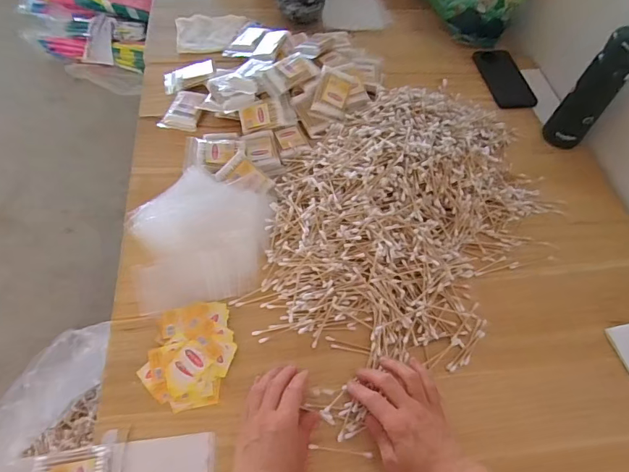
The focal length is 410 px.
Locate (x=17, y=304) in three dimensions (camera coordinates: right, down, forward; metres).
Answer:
(-0.753, 0.174, 1.039)

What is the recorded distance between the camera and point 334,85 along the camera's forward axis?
2.127ft

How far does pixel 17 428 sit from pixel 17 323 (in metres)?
0.376

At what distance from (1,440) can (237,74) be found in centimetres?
73.3

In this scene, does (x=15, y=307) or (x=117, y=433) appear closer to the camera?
(x=117, y=433)

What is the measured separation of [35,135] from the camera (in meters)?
1.471

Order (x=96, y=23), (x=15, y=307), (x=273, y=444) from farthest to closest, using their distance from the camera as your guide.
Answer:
(x=96, y=23) → (x=15, y=307) → (x=273, y=444)

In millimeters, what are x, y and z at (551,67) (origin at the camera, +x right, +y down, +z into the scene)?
(432, -307, 746)

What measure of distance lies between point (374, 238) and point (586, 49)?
512mm

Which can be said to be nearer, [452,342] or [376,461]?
[376,461]

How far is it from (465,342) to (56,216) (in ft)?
3.745

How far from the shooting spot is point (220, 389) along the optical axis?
1.524ft

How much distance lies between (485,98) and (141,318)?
66.0cm

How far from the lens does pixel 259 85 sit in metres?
0.648

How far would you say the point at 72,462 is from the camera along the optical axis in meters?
0.412

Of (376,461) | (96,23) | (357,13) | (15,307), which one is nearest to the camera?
(376,461)

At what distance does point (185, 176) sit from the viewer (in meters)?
0.570

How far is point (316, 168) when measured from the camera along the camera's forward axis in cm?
59.1

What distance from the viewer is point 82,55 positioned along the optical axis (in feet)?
4.658

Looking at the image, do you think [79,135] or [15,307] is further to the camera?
[79,135]

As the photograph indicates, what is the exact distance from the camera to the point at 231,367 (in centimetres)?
47.6

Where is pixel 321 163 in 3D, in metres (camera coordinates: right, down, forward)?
(0.010, -0.104, 0.591)

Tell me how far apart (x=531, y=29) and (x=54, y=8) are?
62.34 inches
